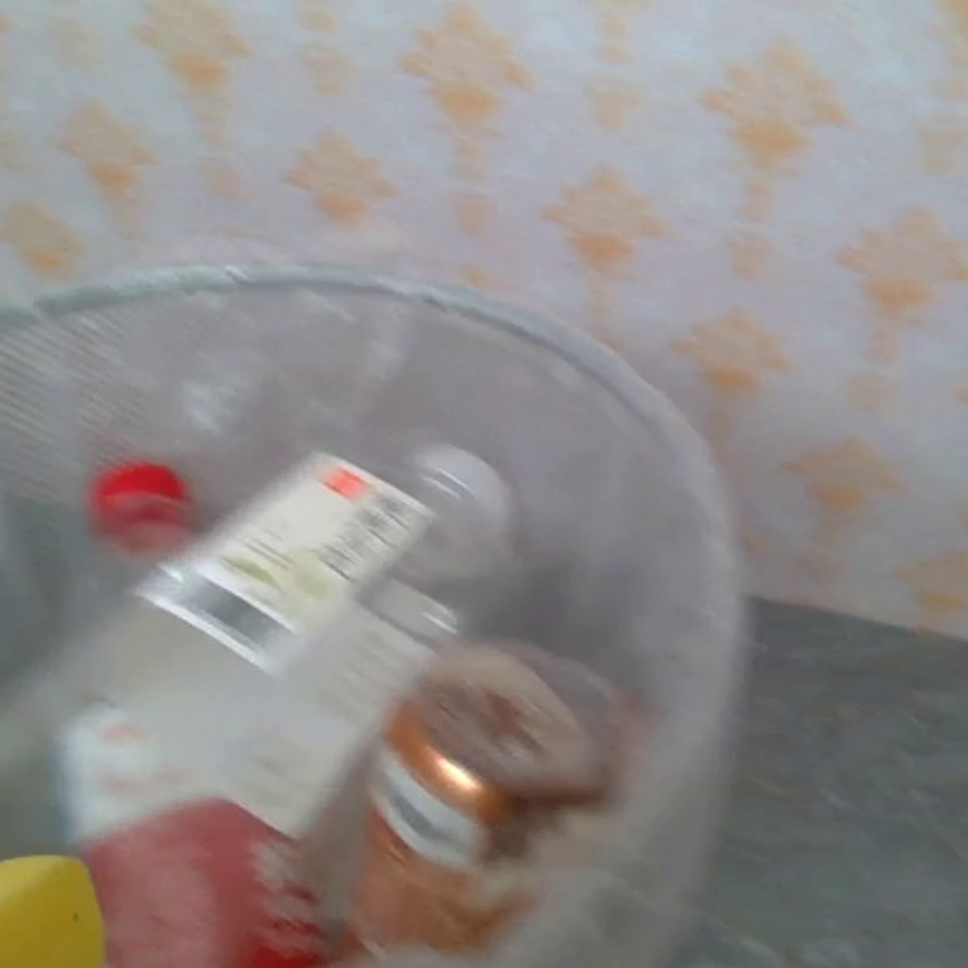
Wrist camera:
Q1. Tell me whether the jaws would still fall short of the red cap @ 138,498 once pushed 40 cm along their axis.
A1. no

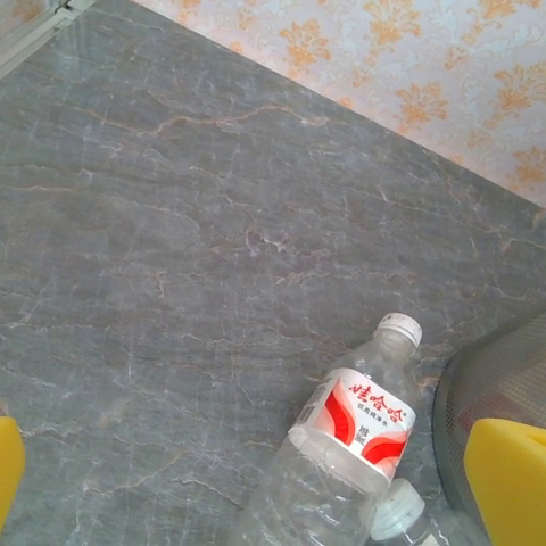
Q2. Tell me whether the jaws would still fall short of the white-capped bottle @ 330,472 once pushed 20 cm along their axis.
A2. no

